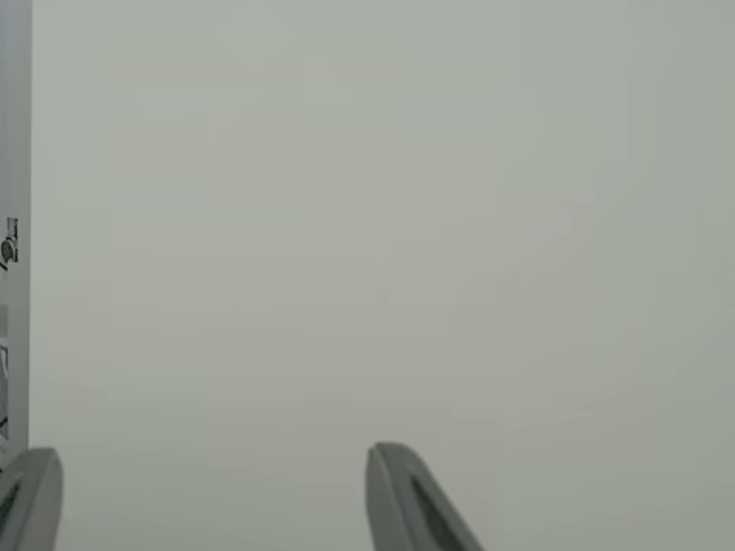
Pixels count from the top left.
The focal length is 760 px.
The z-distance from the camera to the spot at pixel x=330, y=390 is 0.64 m.
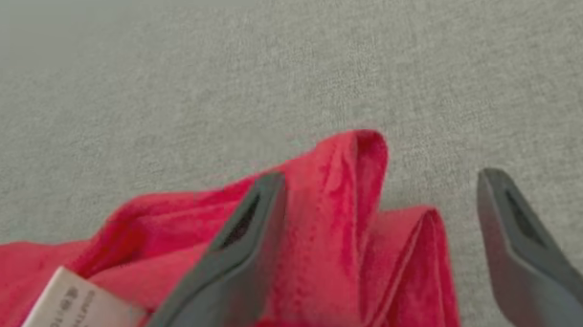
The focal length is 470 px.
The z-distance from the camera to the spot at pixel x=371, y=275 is 0.12 m.
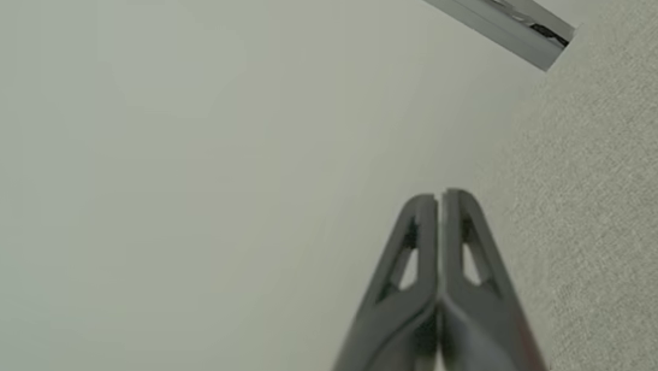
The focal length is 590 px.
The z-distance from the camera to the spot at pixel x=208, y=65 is 0.76 m.
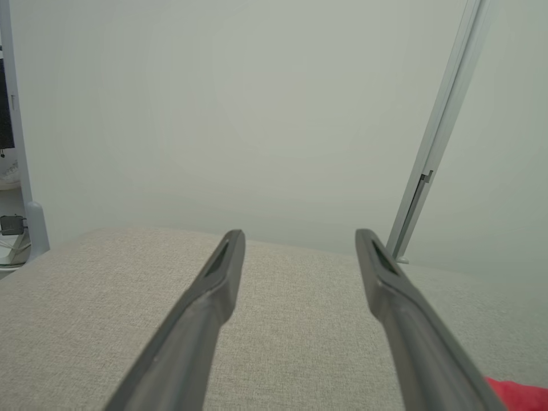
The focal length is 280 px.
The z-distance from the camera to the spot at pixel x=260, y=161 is 0.69 m.
